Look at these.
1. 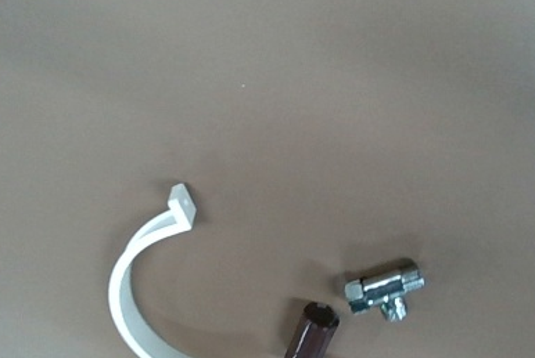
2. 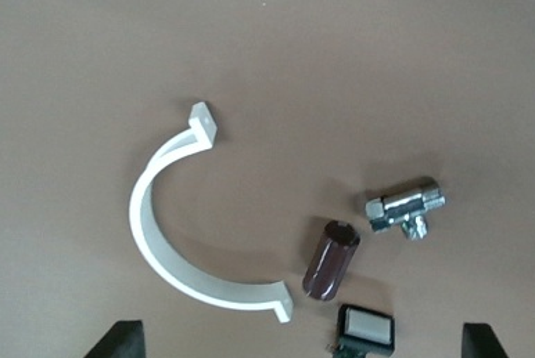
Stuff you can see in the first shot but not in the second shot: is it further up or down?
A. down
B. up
B
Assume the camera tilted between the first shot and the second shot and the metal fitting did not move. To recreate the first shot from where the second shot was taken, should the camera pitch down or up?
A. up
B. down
A
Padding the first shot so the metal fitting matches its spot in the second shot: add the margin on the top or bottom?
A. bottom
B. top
A
